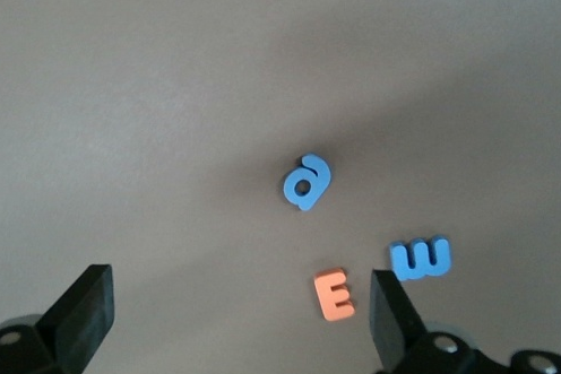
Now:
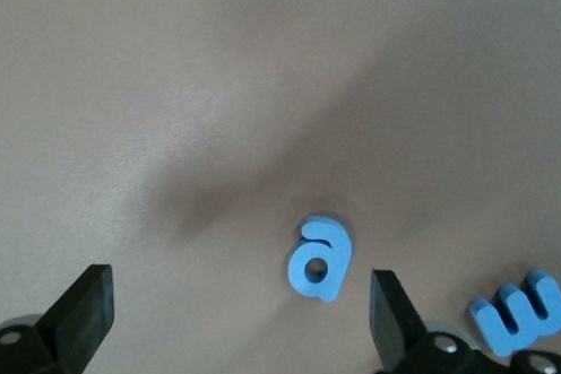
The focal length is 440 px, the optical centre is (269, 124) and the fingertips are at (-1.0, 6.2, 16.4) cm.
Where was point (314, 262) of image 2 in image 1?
[302, 183]
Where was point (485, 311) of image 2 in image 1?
[399, 249]
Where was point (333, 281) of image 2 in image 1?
[310, 198]
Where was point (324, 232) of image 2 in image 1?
[316, 164]
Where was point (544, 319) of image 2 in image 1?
[433, 265]
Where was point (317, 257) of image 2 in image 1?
[306, 179]
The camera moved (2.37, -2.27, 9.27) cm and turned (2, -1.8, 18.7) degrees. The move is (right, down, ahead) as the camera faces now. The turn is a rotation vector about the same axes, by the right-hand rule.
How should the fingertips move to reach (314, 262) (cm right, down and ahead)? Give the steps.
Match in image 1: (302, 183)
Lens distortion: small
Without the rotation = (302, 183) rotated by (-2, 1.8, -18.7) degrees = (336, 183)
Parallax in y = 183 - 262 = -79 px
Pixels from centre = 183 - 124 = 59 px
Depth = (focal length * move down - pixels from centre * move ahead) / parallax = (440 * (-2.27) - 59 * 9.27) / (-79) = (-998.8 - 546.93) / (-79) = -1545.73 / (-79) = 19.6 cm
Right of the camera = (x - centre x) * depth / focal length = (314 - 269) * 19.6 / 440 = 2.0 cm
Down from the camera = (y - centre y) * depth / focal length = (262 - 124) * 19.6 / 440 = 6.1 cm
From the fingertips = (right, down, depth) - fingertips = (2.0, 6.1, 19.6) - (-1.0, 6.2, 16.4) = (3.0, -0.1, 3.2) cm
Is that point where the fingertips would close? no
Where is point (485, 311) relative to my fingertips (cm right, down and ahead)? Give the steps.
Match in image 1: (399, 249)
Lens distortion: small
Without the rotation = (399, 249) rotated by (-2, 1.8, -18.7) degrees = (452, 215)
Parallax in y = 215 - 311 = -96 px
Pixels from centre = 215 - 124 = 91 px
Depth = (focal length * move down - pixels from centre * move ahead) / parallax = (440 * (-2.27) - 91 * 9.27) / (-96) = (-998.8 - 843.57) / (-96) = -1842.37 / (-96) = 19.2 cm
Right of the camera ≈ 9.6 cm
Down from the camera ≈ 8.3 cm
From the fingertips = (right, down, depth) - fingertips = (9.6, 8.3, 19.2) - (-1.0, 6.2, 16.4) = (10.6, 2.1, 2.8) cm
Is that point where the fingertips would close? no
